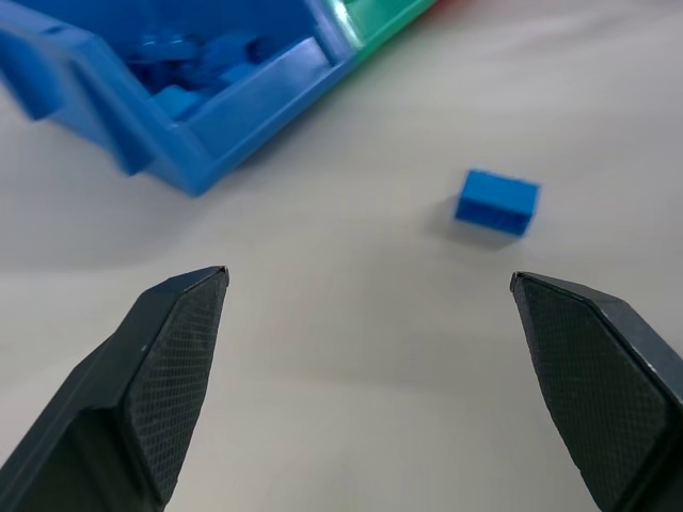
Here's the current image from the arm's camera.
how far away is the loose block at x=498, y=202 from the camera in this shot Approximately 17.8 cm
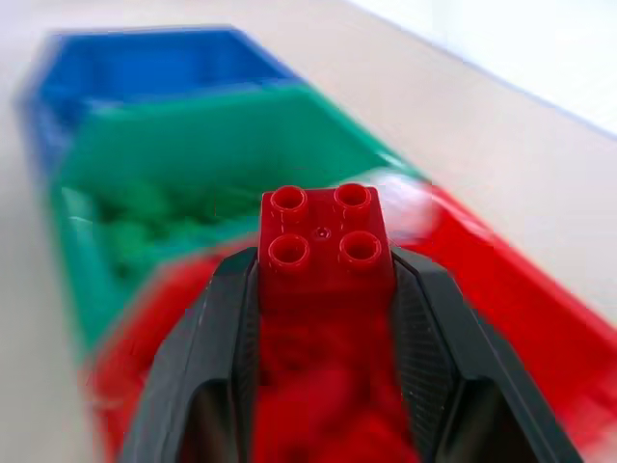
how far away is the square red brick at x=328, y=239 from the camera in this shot Approximately 9.0 cm
